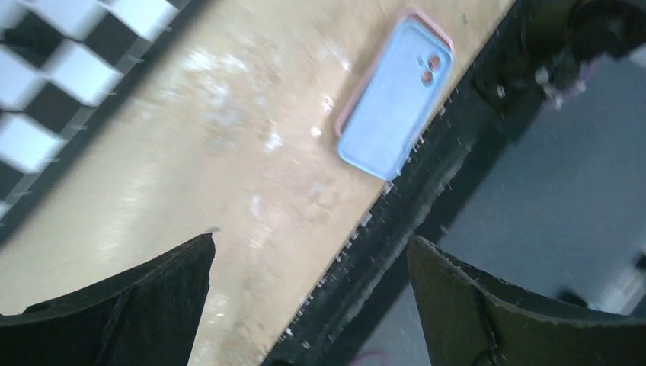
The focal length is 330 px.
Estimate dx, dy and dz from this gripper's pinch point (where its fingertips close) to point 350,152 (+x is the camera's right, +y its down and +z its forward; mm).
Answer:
(31, -59, 194)

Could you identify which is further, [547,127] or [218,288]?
[547,127]

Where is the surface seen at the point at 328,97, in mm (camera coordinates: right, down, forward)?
(1, -94, 346)

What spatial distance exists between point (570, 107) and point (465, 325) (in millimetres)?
484

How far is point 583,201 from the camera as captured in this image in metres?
0.497

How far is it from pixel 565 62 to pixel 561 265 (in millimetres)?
327

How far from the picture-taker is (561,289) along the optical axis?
21.04 inches

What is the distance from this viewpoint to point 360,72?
1.147 feet

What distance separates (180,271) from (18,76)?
256mm

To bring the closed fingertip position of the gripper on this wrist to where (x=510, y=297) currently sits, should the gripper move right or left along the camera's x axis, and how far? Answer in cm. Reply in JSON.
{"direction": "right", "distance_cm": 5.1}

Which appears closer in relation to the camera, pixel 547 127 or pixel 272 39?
pixel 272 39

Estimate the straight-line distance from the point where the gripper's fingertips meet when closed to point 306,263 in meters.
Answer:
0.250

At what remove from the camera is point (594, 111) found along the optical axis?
457mm

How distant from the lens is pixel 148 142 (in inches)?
11.98

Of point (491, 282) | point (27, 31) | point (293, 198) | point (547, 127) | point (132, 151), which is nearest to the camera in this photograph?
point (491, 282)

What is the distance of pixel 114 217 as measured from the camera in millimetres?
312

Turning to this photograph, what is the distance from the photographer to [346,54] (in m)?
0.340

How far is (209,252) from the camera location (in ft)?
0.461

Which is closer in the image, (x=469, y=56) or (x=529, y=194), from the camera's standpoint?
(x=469, y=56)

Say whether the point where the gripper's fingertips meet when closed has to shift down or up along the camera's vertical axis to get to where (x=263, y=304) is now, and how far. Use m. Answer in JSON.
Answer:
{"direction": "down", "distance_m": 0.115}

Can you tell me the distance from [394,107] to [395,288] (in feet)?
0.773

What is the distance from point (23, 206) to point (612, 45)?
1.732 ft

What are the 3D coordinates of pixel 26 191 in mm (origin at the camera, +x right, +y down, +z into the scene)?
(-250, 5, 268)

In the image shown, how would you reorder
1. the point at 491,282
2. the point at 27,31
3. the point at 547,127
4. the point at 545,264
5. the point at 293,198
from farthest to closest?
the point at 545,264 > the point at 547,127 > the point at 293,198 > the point at 27,31 > the point at 491,282

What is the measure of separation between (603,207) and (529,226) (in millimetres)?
150

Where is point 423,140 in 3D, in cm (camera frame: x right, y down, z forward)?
(11.4, -5.4, 39.0)

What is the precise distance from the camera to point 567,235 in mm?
506
